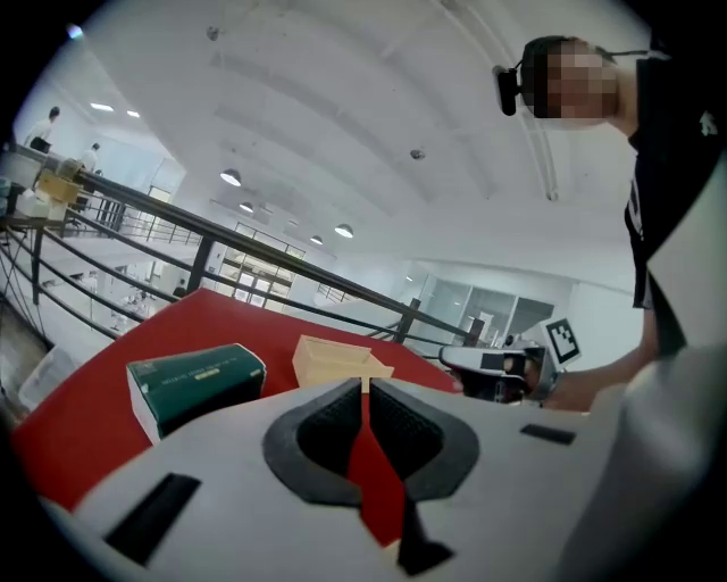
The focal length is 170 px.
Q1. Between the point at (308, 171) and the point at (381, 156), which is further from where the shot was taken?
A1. the point at (308, 171)

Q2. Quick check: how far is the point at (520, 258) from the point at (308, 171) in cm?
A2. about 537 cm

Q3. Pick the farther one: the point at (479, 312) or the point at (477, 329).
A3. the point at (479, 312)

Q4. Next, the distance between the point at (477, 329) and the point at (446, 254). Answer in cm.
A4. about 164 cm

